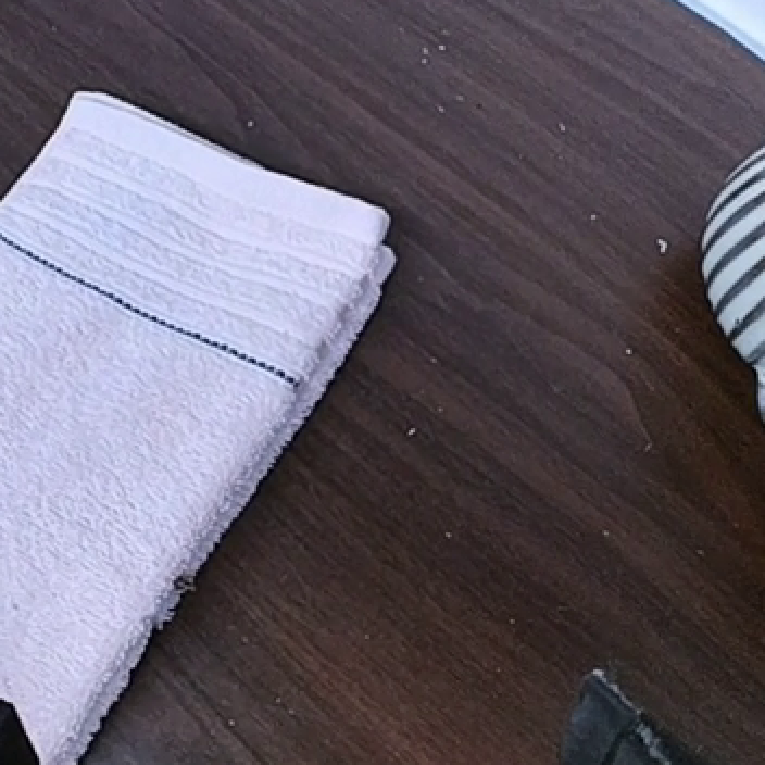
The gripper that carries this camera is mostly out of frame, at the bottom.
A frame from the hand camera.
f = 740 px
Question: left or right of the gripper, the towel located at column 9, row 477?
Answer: left

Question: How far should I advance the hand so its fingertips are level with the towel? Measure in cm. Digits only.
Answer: 14.5

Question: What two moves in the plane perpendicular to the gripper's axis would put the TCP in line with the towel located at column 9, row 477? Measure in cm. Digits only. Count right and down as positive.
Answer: [-10.1, 5.1]

